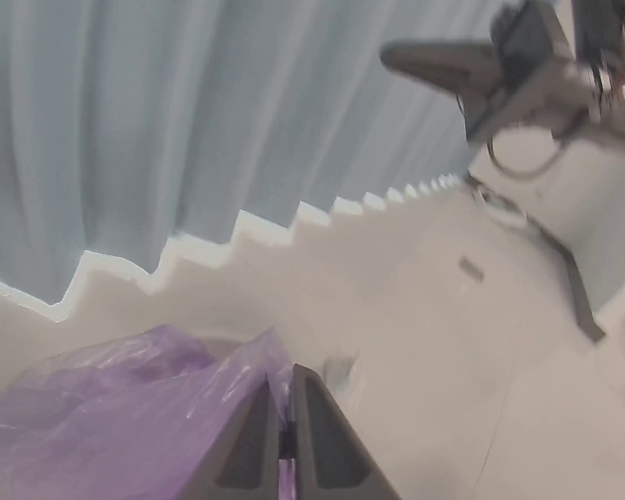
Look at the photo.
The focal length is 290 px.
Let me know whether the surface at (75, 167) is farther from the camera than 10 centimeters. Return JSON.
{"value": true}
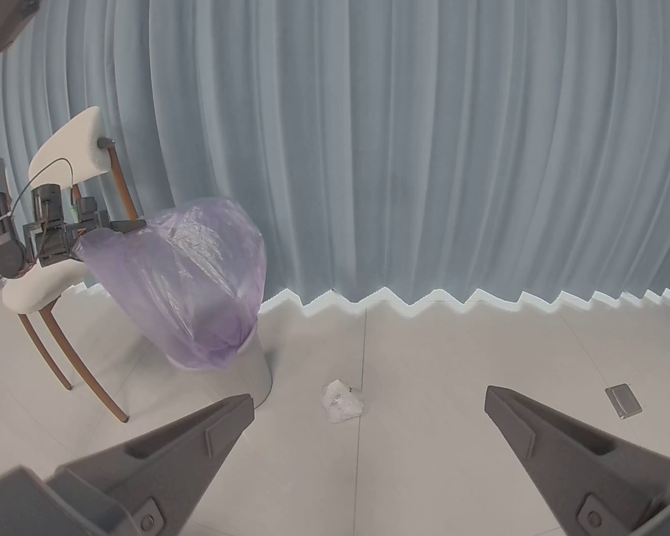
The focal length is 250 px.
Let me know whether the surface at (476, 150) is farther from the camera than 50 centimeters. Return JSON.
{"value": true}
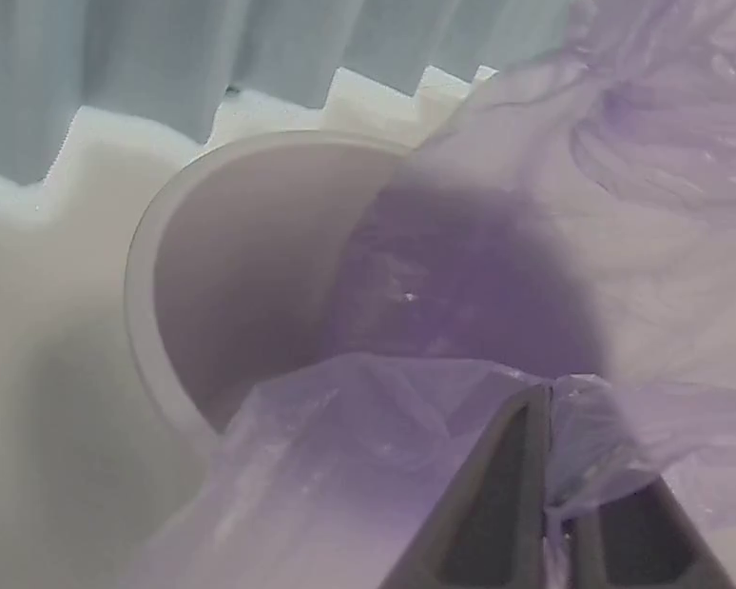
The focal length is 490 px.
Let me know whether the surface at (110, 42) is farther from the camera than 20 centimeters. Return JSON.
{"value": true}
